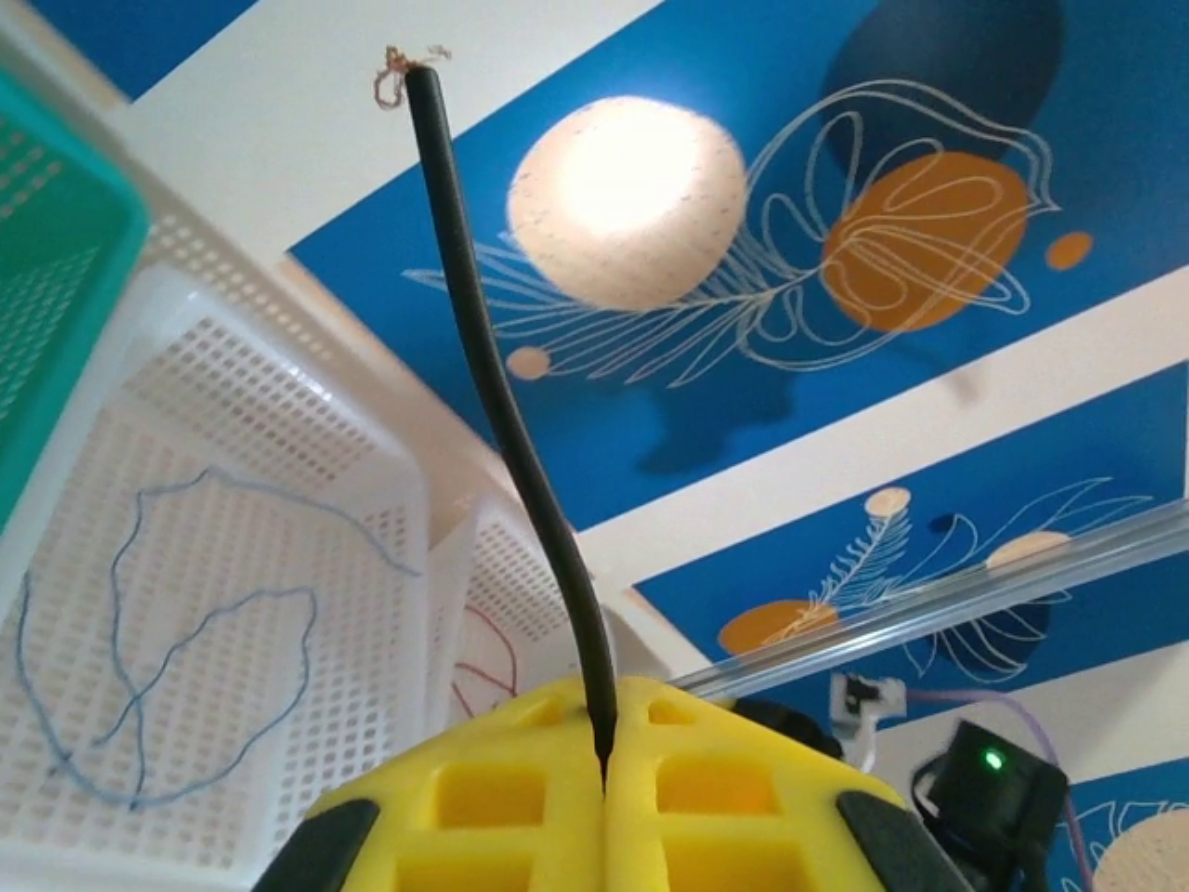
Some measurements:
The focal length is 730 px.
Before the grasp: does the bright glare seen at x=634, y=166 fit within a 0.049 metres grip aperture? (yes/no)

no

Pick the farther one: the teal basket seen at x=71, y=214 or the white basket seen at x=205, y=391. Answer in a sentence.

Between the teal basket seen at x=71, y=214 and the white basket seen at x=205, y=391, the object deeper in the scene is the white basket.

